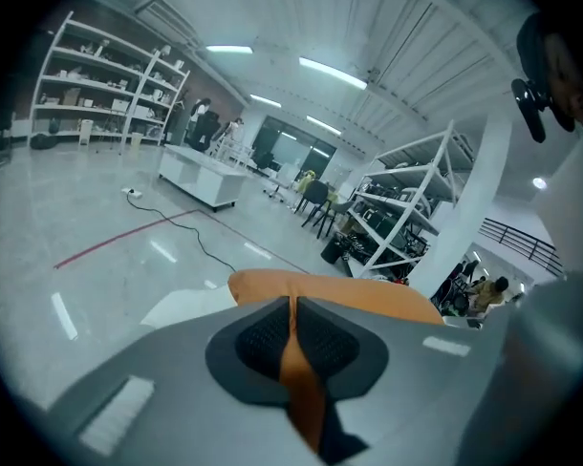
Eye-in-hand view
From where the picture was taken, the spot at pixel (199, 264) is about 82 centimetres away.
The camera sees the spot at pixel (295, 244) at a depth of 175 centimetres.
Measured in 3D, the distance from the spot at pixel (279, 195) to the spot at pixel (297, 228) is 140 centimetres.
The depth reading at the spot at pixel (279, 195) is 336 centimetres.
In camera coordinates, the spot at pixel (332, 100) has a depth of 285 centimetres.
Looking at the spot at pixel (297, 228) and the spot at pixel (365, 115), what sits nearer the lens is the spot at pixel (297, 228).
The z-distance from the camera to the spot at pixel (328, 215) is 229 centimetres.
